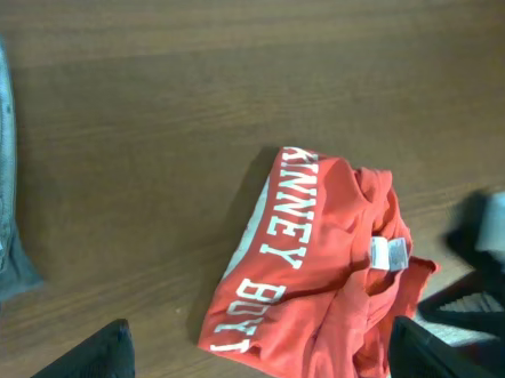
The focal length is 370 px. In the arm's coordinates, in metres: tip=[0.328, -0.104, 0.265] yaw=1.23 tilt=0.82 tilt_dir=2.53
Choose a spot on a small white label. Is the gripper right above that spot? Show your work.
Small white label: at (378, 246)
Spot straight below the gripper: (179, 332)
Error right in the picture: about 0.197 m
Error up in the picture: about 0.089 m
Picture right, in the arm's axes = (cos(yaw), sin(yaw)) = (cos(1.23), sin(1.23)) = (0.334, 0.942)
Picture up, in the arm's axes = (-sin(yaw), cos(yaw)) = (-0.942, 0.334)
Move = error right * picture right + error up * picture up = 0.197 * (0.334, 0.942) + 0.089 * (-0.942, 0.334) = (-0.018, 0.215) m
Goal = tip + move = (0.328, -0.104) + (-0.018, 0.215) = (0.310, 0.111) m
Length of the move = sqrt((-0.018)^2 + 0.215^2) = 0.216 m
Lined up (within 0.02 m)? 0.216 >= 0.02, so no
